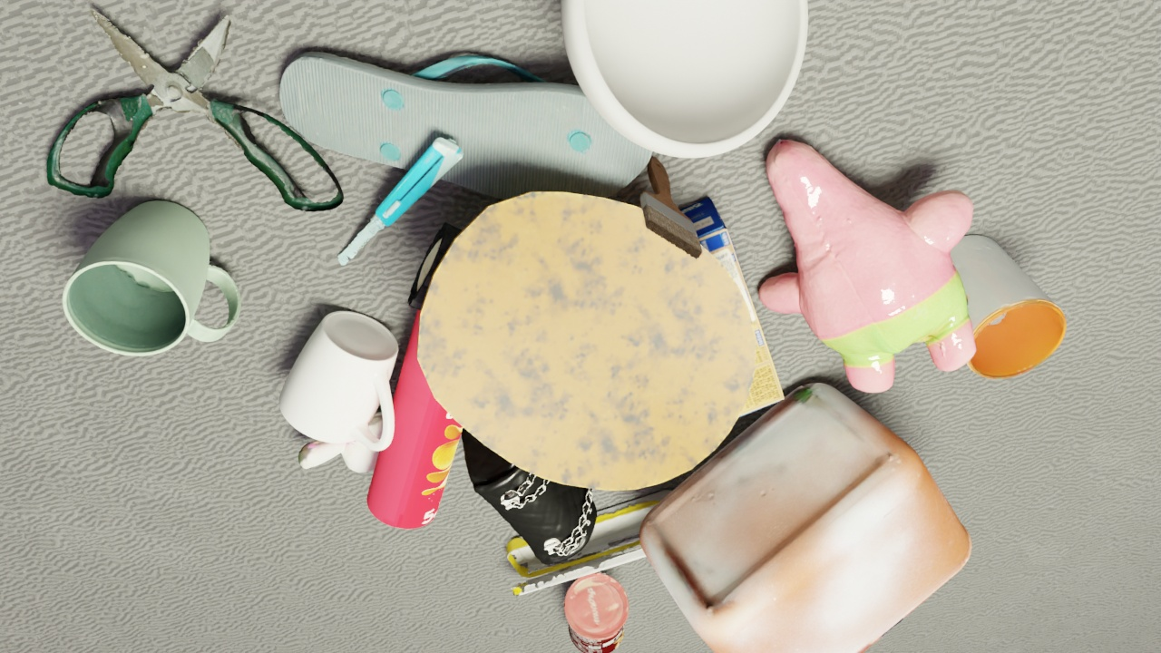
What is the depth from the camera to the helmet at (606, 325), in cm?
64.6
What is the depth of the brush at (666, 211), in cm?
60.3
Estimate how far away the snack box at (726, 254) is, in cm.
73.2
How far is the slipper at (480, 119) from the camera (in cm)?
61.1
